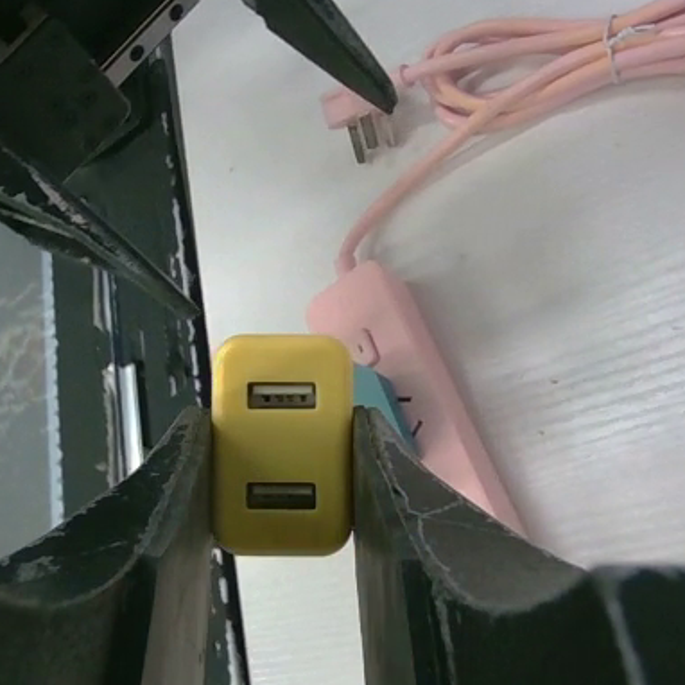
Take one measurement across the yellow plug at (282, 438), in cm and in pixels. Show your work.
True size ~ 3.9 cm
Edge pixels: (282, 336), (282, 554)
Size in the image = 554 - 336 = 218 px
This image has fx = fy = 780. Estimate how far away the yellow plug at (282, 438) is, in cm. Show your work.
Depth = focal length * true size / size in the image = 780 * 3.9 / 218 = 14.0 cm
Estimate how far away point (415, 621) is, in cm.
6.4
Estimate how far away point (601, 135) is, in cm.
31.8
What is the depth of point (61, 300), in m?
0.513
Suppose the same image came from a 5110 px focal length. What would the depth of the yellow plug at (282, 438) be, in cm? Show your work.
Depth = focal length * true size / size in the image = 5110 * 3.9 / 218 = 91.4 cm
